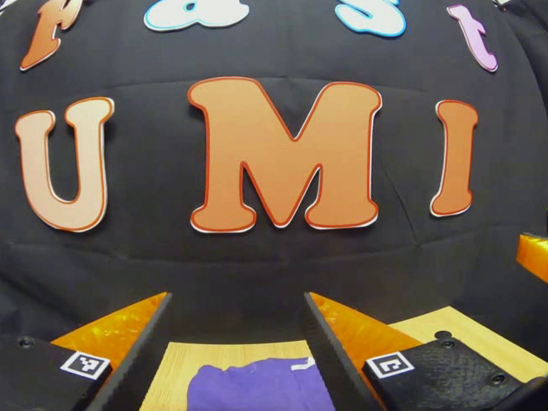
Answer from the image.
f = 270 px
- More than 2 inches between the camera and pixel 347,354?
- yes
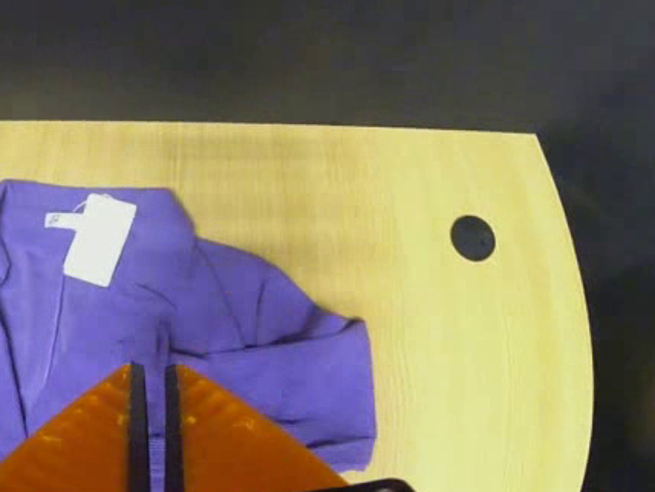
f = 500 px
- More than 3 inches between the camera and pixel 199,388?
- yes
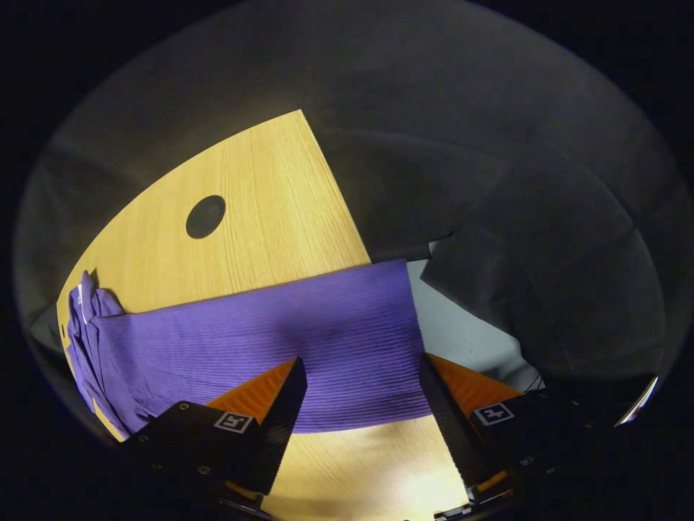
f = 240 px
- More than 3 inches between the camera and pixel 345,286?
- yes
